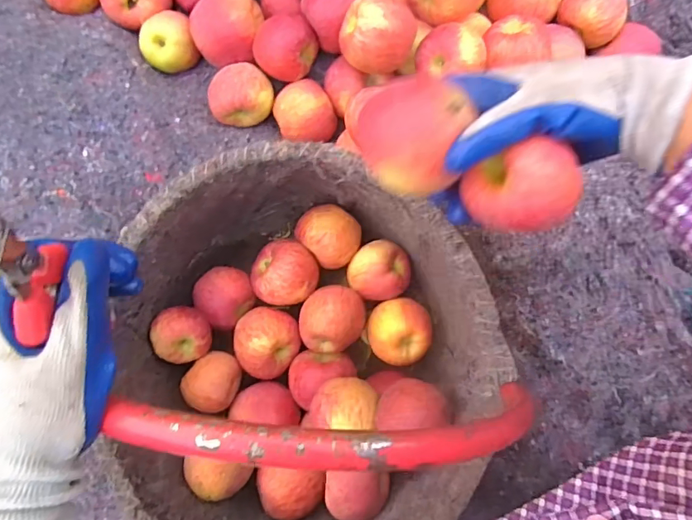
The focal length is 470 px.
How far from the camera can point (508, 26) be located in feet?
1.586

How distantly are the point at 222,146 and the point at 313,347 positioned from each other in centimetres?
25.5

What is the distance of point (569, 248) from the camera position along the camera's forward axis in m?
0.468

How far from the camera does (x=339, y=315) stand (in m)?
0.524

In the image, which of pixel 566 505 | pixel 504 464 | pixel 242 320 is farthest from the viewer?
pixel 242 320

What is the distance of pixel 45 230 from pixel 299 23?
1.165ft

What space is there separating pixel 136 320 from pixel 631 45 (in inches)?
24.55

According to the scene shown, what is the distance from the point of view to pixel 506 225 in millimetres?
288

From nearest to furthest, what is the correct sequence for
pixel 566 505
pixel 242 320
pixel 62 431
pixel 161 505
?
1. pixel 62 431
2. pixel 566 505
3. pixel 161 505
4. pixel 242 320

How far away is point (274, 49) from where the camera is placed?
50.4 centimetres

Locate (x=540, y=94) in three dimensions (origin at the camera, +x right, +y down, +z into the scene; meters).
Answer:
(0.111, -0.094, 0.263)

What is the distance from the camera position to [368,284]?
21.33 inches

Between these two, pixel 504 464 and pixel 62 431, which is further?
pixel 504 464

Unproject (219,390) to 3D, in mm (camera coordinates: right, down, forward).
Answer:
(-136, 139, 521)

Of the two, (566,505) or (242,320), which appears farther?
(242,320)

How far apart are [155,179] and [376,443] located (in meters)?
0.410

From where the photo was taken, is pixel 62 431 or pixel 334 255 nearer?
pixel 62 431

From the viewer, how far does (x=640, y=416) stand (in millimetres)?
459

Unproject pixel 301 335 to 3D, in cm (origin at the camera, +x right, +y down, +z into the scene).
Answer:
(-5.0, 8.4, 54.1)

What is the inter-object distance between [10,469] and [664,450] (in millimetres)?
428

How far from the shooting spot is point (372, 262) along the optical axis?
541mm

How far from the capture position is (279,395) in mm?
547

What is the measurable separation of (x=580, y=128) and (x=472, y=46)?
230 mm
